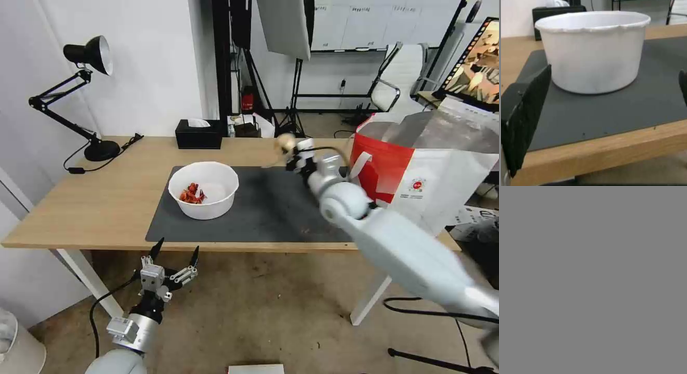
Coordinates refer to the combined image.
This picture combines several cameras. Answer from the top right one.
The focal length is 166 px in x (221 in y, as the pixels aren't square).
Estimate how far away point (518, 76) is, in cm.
37.3
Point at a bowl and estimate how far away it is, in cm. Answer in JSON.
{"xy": [593, 49], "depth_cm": 25.5}
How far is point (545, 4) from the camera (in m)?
0.755
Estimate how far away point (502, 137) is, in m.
0.074
